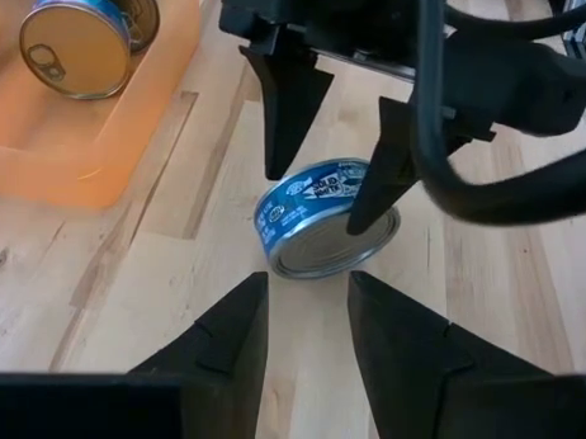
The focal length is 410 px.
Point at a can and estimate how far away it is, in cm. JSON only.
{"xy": [74, 33], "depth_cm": 33.3}
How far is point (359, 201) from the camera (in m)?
0.201
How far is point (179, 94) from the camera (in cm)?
38.2
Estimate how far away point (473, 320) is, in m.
0.265
